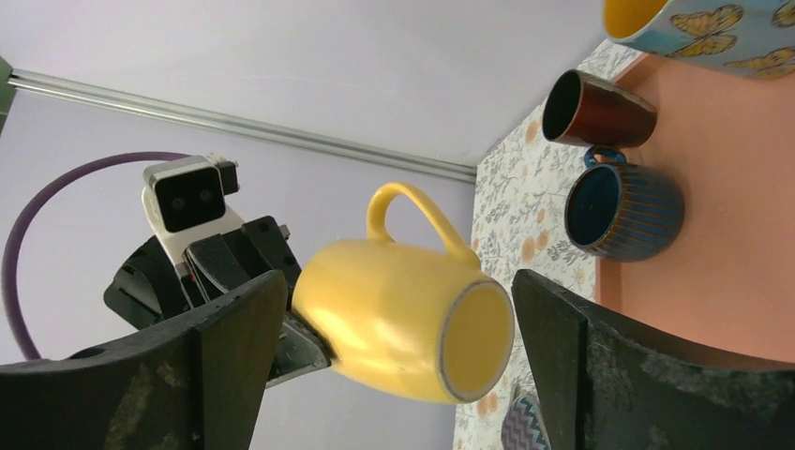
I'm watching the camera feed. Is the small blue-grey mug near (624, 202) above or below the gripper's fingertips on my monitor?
In the photo, the small blue-grey mug near (624, 202) is above the gripper's fingertips.
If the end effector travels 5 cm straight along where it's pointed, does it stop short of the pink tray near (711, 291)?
yes
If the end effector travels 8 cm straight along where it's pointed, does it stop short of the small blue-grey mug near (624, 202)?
yes
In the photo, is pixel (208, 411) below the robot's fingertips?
Yes.
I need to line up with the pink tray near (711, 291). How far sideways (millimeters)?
It's 228 mm to the right.
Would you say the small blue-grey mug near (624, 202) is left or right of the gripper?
Right!
